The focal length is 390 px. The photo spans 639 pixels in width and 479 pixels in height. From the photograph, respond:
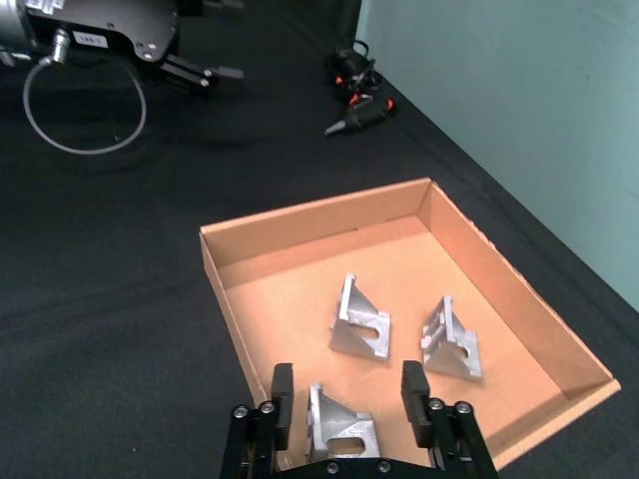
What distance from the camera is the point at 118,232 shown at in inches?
11.86

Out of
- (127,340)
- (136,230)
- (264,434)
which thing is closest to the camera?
(264,434)

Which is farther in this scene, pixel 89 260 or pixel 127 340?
pixel 89 260

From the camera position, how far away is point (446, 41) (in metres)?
0.793

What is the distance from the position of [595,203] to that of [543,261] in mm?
342

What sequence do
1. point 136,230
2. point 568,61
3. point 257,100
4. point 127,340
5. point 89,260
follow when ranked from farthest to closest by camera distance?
point 568,61 > point 257,100 > point 136,230 > point 89,260 > point 127,340

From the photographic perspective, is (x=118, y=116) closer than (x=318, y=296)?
No

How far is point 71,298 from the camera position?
259 millimetres

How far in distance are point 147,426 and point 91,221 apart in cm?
16.8

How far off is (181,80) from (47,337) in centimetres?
19.8

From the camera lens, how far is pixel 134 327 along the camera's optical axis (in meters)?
0.253

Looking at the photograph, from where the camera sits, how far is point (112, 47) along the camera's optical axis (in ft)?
0.951

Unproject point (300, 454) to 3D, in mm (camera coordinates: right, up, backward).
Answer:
(-10, -119, -217)

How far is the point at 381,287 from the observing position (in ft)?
0.996

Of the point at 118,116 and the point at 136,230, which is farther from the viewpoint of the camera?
the point at 118,116

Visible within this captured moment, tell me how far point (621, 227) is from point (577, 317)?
0.360m

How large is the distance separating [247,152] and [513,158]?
54.1cm

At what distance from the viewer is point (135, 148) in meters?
0.367

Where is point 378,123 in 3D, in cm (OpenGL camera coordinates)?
(7.2, 14.0, -46.9)

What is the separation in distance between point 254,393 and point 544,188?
0.644 meters

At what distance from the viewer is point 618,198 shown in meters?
0.572

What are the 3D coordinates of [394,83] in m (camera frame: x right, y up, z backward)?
(0.189, 0.389, -0.970)

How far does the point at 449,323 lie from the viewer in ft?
0.791
